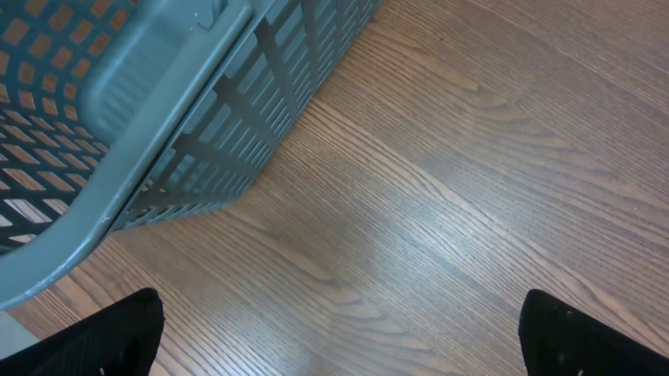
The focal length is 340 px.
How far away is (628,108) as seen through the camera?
15.35 inches

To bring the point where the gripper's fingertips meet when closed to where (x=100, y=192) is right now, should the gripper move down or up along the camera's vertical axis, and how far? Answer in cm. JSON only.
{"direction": "up", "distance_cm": 3.2}

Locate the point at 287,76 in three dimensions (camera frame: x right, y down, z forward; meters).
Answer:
(-0.036, -0.084, 0.253)

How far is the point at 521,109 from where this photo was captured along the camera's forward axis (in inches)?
15.64

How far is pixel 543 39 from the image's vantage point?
0.404 m

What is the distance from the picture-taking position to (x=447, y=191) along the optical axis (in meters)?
0.393

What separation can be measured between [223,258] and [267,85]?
0.815 ft

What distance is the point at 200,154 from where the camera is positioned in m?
0.202

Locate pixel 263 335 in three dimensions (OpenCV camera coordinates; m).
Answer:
(-0.083, 0.169, 0.389)

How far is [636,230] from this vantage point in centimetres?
37.6

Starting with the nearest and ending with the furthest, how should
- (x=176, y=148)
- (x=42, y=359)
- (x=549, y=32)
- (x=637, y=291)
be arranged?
(x=42, y=359) → (x=176, y=148) → (x=637, y=291) → (x=549, y=32)

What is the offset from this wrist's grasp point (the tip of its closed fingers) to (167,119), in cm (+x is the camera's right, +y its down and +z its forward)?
(-6.8, -6.2, 4.3)

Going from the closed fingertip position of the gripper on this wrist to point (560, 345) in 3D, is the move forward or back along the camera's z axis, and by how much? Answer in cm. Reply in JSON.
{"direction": "back", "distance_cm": 2.3}

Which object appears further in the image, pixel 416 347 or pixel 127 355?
pixel 416 347

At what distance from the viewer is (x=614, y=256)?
0.375 m

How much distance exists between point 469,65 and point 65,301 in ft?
1.859

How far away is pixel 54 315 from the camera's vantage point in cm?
40.6

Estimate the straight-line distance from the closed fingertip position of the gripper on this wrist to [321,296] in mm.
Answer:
308

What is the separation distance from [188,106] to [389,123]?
0.966 ft

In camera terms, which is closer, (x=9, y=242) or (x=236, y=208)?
(x=9, y=242)

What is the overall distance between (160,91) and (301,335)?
32.5cm

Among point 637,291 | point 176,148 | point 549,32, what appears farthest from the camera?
point 549,32

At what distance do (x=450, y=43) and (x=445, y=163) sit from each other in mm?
148

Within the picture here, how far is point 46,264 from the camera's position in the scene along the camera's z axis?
0.136m

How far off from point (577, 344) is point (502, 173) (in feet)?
1.170

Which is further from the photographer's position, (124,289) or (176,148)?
(124,289)

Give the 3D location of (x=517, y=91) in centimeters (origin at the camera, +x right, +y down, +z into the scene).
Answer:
(21.5, -11.6, 39.9)
